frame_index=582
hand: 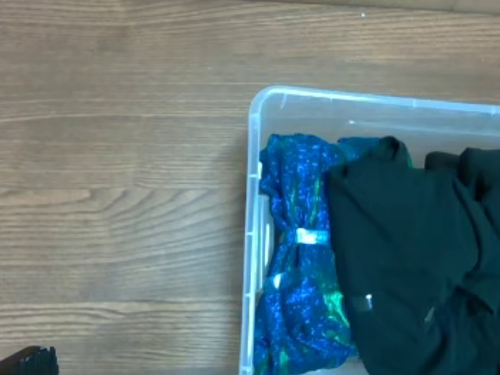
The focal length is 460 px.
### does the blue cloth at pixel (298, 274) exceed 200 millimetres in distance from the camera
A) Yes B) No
A

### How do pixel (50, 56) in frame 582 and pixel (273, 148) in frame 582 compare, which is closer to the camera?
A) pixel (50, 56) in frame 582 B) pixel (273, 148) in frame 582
B

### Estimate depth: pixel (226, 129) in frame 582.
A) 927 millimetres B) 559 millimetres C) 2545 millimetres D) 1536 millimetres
B

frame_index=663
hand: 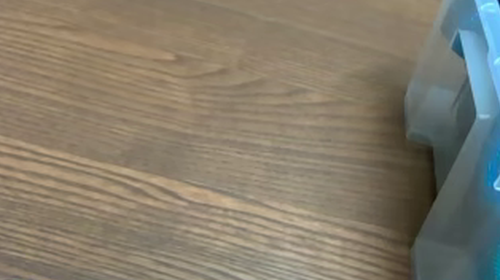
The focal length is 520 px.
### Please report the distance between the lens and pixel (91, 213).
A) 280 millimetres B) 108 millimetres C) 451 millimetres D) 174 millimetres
A

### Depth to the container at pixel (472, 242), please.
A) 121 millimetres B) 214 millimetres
B

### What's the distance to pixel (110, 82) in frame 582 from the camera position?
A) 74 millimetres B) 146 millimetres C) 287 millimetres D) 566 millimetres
D

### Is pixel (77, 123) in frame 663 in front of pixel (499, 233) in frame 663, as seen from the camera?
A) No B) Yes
A

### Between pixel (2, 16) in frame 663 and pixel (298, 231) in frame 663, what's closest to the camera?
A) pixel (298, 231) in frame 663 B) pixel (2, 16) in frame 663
A

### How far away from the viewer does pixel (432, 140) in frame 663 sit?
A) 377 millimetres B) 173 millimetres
A

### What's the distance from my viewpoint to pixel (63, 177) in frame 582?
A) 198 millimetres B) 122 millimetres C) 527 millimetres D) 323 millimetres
C

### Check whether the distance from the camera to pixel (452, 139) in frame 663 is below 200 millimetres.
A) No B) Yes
A

